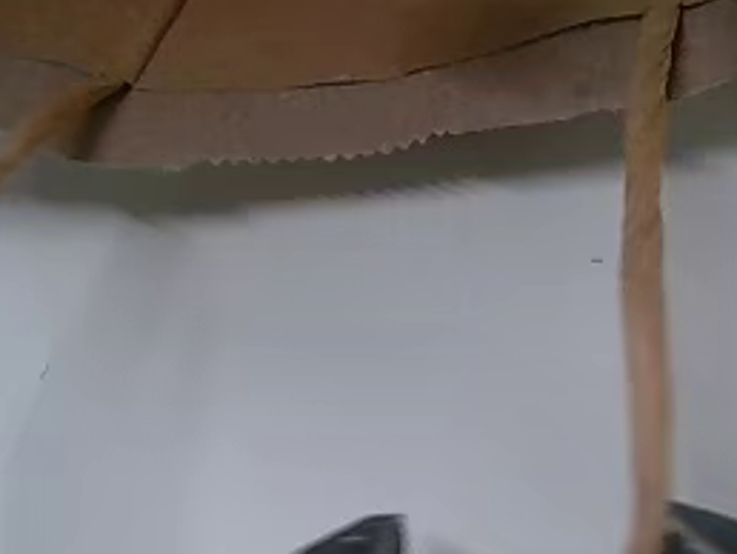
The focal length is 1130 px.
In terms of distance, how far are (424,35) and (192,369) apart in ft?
0.159

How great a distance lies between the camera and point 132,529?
12.5cm

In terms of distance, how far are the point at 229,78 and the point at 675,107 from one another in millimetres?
54

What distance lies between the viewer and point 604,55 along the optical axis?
121mm

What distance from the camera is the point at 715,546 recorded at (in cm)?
8.1

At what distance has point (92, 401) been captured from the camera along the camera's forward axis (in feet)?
0.456

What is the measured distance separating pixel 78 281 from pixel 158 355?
0.019 metres

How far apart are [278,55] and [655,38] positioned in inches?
1.89

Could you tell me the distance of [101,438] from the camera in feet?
0.444

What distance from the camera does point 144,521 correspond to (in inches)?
4.95

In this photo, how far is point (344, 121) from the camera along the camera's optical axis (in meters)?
0.132

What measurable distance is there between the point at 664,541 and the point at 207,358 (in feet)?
0.209

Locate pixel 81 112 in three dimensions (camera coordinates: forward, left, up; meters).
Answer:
(0.148, 0.036, 0.021)

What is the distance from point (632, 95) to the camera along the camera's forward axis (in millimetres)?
116

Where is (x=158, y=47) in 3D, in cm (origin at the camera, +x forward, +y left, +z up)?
(15.2, 2.7, 2.9)

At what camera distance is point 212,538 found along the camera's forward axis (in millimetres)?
121

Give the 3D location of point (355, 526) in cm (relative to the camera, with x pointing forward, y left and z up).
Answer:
(8.6, 0.1, -2.0)
